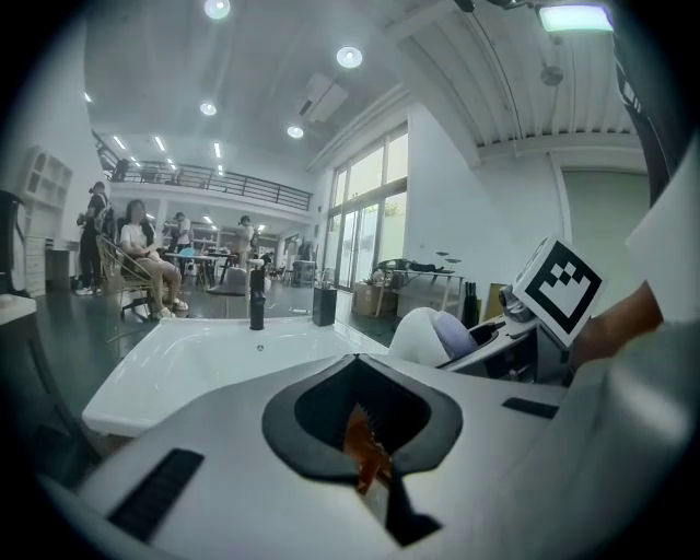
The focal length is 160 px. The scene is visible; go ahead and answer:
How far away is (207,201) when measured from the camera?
13.007ft

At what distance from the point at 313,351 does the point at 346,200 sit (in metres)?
5.128

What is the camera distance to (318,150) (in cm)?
517.4

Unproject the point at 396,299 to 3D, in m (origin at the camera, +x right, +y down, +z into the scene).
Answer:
(0.738, 0.366, 2.738)

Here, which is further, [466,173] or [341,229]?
[341,229]

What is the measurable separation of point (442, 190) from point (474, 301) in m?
1.755

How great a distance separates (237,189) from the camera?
15.215 ft

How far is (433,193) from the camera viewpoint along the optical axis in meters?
2.402

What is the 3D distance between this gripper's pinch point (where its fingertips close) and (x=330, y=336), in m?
0.421

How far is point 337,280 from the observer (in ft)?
16.658

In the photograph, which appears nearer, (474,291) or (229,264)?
(474,291)

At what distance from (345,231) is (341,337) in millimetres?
4665

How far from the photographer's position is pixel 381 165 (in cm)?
379.1

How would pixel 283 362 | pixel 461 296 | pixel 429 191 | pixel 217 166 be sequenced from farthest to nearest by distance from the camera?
pixel 217 166 > pixel 429 191 > pixel 461 296 > pixel 283 362

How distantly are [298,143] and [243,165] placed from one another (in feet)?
6.950

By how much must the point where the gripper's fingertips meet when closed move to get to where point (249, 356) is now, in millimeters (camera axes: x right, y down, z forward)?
(-269, 146, 248)

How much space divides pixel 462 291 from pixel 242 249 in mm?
4220

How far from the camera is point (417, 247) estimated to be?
2671 millimetres

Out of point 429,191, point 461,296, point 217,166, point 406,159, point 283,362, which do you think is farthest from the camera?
point 217,166

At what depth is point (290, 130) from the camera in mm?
3959

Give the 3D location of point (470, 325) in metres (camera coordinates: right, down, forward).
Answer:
(1.540, 0.627, 1.854)

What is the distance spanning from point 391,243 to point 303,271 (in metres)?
2.679

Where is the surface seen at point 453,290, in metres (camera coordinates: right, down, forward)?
(1.396, 0.179, 2.095)

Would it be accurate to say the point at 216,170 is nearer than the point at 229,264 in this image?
No

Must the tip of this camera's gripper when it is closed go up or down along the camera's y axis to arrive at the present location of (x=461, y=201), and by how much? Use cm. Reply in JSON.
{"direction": "up", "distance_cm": 117.2}

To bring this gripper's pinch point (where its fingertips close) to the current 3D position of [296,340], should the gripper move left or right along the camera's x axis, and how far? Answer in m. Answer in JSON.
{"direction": "left", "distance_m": 0.172}

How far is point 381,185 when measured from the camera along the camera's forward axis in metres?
3.689
